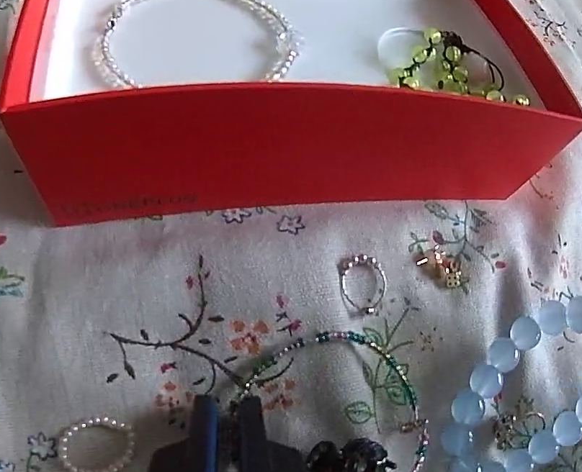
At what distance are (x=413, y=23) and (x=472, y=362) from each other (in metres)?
0.129

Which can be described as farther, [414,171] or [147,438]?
[414,171]

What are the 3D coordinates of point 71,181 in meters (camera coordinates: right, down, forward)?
(-0.059, -0.016, 0.110)

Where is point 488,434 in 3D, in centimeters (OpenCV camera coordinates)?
(7.1, 6.5, 13.3)

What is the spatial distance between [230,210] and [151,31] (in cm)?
6.4

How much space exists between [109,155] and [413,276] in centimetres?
10.3

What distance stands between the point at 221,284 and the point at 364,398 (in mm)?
56

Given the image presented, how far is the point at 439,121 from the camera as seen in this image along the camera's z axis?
0.119 m

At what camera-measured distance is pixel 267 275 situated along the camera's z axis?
134 mm

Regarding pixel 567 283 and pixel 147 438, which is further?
pixel 567 283

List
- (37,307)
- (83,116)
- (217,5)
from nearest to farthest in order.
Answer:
(83,116)
(37,307)
(217,5)

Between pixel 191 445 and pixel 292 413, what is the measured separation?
0.127 ft

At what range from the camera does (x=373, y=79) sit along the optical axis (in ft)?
0.454

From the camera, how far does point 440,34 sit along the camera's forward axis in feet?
0.470

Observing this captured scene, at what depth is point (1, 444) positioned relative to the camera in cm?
9.5

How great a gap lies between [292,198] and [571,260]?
12.7 cm

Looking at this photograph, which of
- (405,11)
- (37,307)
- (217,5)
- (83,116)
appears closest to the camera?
(83,116)

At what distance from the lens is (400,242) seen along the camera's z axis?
0.496 feet

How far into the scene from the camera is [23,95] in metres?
0.092

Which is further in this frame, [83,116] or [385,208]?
[385,208]

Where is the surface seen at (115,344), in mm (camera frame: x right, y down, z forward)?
(-50, 30, 116)

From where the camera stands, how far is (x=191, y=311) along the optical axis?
12.5cm

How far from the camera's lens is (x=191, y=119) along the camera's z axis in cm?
10.0
